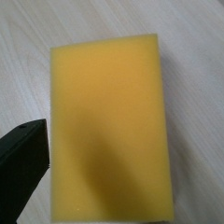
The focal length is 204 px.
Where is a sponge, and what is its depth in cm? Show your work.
Location: (110, 135)
Opposite edges: (51, 129), (165, 128)
Size in the image = √((165 - 51)² + (129 - 128)²) = 114 px
True size ≈ 6.6 cm
Distance = focal length · true size / size in the image = 204 · 6.6 / 114 = 11.8 cm
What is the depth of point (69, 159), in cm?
11.6
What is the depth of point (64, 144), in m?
0.12
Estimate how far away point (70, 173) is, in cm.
11.5
